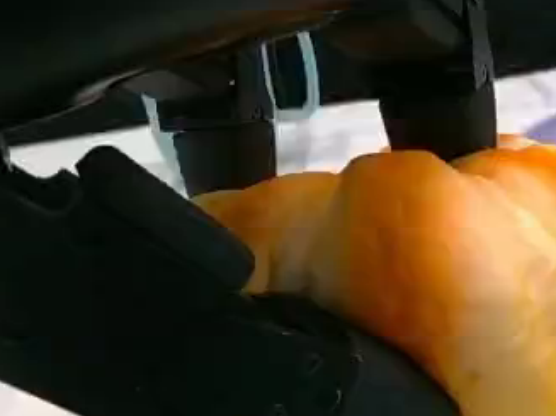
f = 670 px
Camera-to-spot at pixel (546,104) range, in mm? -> 437
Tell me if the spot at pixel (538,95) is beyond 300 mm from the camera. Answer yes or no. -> Yes.
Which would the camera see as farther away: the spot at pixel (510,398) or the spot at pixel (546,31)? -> spot at pixel (546,31)
